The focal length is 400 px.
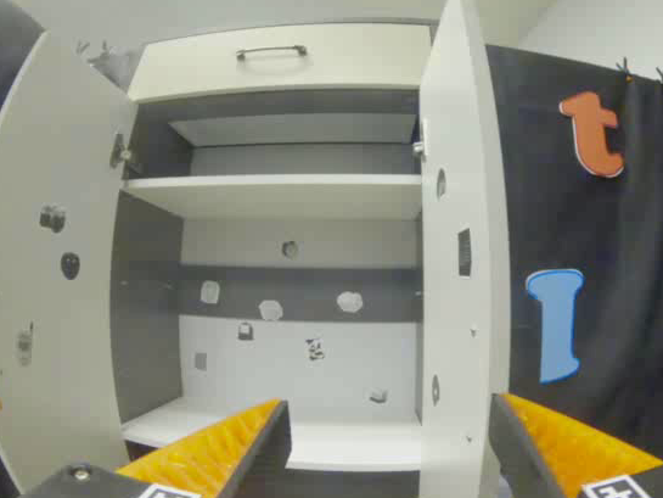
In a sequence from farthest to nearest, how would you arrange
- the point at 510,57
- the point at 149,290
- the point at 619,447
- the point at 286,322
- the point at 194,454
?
the point at 510,57 → the point at 286,322 → the point at 149,290 → the point at 194,454 → the point at 619,447

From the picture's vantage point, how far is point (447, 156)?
35.2cm

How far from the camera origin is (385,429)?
630 millimetres

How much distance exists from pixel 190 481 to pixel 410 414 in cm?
72.3

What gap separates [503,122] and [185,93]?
0.736 metres

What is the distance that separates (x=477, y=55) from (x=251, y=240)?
644mm

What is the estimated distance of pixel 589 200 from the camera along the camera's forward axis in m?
0.824

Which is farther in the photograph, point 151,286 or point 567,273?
point 567,273

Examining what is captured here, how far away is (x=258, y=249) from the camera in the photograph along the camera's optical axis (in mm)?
811

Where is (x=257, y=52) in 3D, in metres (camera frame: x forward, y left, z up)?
(0.560, 0.132, 0.361)

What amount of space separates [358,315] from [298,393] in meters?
0.226

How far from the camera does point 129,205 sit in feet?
1.969

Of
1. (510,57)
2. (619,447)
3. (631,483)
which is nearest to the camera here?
(631,483)

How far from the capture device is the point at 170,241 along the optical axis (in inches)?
30.11

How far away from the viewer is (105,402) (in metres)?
0.472

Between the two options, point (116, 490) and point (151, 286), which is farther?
point (151, 286)

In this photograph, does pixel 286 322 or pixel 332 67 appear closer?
pixel 332 67

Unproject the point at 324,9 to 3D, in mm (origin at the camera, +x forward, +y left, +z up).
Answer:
(1802, 91, 1511)

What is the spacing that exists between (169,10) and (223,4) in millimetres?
318

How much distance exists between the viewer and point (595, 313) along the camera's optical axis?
0.799m

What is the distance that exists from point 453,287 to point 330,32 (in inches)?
20.27

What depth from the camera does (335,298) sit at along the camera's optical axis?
783mm

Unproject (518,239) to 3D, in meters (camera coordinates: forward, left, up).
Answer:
(0.834, -0.435, 0.024)
